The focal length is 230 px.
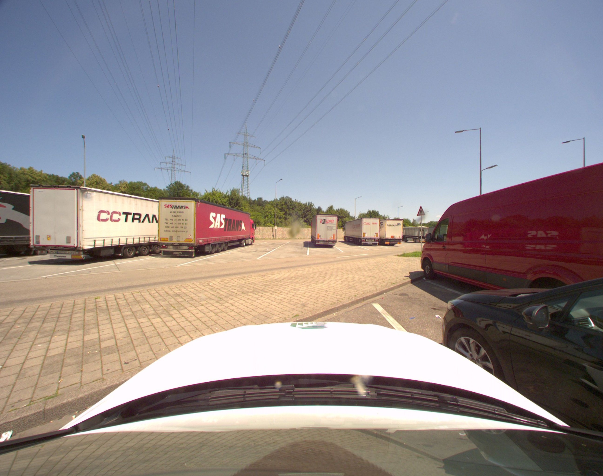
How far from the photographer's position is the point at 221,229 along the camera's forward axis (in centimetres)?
1949

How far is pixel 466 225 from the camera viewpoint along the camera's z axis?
593cm

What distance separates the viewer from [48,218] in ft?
37.6

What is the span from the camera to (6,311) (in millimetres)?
4147

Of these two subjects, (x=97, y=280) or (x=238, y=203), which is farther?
(x=238, y=203)

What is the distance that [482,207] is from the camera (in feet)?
17.7

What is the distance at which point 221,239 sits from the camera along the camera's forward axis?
19.4 m

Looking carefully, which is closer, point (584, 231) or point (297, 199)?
point (584, 231)

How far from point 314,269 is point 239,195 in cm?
4041

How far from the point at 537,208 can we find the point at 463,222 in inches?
83.6

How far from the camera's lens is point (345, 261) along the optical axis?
515 inches

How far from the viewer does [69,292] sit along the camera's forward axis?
6.17 meters

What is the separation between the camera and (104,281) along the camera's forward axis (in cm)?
786

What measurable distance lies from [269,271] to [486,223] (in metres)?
7.34

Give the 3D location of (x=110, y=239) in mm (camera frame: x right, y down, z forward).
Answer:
(-11376, 142, 13119)

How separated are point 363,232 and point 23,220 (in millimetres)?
31624

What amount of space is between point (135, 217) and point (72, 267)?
4674mm

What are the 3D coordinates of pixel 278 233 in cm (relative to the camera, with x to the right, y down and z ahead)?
(-606, -67, 4961)

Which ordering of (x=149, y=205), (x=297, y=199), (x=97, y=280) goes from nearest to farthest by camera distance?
(x=97, y=280), (x=149, y=205), (x=297, y=199)

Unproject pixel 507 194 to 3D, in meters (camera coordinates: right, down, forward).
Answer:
(4.16, -0.86, 4.65)

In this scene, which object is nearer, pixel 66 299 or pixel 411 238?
pixel 66 299

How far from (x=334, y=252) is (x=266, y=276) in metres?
14.2

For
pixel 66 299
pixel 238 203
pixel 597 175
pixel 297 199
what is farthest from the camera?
pixel 297 199
